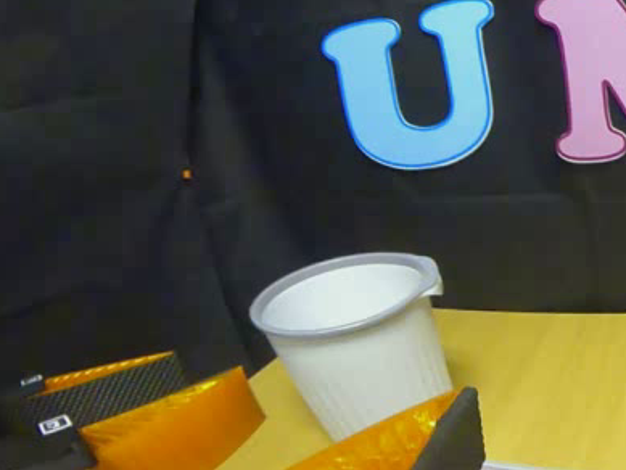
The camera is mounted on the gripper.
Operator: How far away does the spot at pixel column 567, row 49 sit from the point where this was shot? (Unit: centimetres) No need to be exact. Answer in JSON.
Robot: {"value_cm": 48}
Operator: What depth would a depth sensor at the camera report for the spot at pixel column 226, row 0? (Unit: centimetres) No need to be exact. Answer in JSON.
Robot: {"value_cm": 78}
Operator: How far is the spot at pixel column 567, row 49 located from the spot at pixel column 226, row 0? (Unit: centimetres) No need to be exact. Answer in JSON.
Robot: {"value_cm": 57}
